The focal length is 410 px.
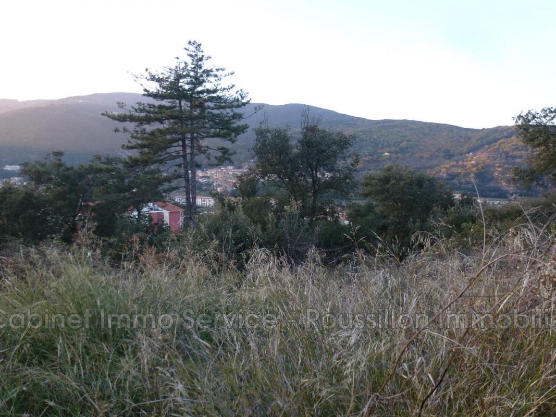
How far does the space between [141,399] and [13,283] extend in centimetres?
172

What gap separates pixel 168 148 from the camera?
23.5 meters

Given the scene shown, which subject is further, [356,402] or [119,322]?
[119,322]

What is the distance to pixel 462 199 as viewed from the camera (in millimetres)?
19724

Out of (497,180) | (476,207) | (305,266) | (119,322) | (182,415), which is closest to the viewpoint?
(182,415)

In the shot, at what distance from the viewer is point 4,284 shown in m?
3.07

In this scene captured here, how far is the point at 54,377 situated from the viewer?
192 cm

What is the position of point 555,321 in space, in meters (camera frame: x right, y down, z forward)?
(1.35, 0.55, 2.00)

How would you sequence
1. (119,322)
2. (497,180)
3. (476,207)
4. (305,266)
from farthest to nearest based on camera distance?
(497,180) → (476,207) → (305,266) → (119,322)

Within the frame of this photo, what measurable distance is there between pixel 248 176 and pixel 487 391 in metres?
20.6

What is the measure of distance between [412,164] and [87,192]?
23566 millimetres

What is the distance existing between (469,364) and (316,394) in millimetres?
662

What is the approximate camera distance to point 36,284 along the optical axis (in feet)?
9.07

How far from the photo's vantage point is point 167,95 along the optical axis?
895 inches

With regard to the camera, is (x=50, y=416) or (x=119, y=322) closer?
(x=50, y=416)

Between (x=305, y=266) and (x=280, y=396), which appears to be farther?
(x=305, y=266)

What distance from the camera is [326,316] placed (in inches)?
92.3

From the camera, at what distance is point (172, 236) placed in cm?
770

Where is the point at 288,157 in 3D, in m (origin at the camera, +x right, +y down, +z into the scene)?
(0.53, -2.46, 19.81)

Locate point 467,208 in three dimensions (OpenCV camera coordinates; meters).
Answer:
(6.61, 0.01, 14.41)

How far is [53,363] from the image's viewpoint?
209cm

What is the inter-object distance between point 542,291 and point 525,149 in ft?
92.7

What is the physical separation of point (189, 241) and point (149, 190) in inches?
675
